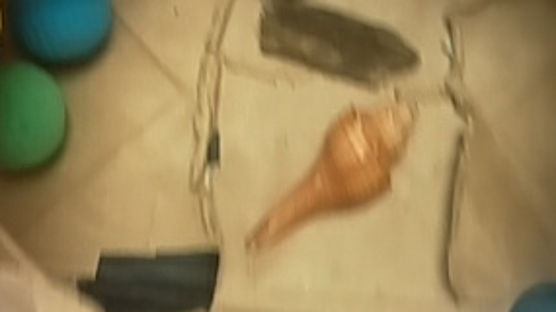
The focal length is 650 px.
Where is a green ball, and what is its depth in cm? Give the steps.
Location: (10, 108)
Edges: (10, 63), (10, 170)
Size in the image = 170 − 63 = 107 px
Real size ≈ 4.1 cm
Distance from the camera = focal length × real size / size in the image = 650 × 4.1 / 107 = 24.9 cm
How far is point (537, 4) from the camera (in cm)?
27.6
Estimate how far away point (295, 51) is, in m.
0.27
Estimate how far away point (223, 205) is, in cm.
26.6
